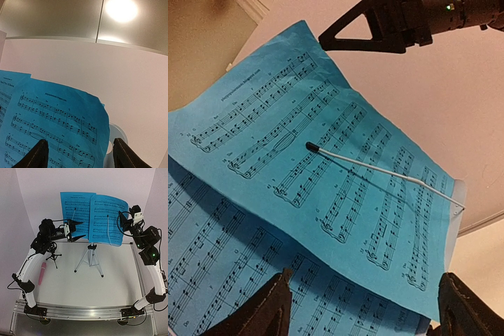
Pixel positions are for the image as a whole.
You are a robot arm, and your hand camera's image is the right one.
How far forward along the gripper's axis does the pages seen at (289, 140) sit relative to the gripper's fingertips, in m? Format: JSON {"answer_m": 0.140}
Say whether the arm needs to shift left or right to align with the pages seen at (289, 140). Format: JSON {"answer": "left"}
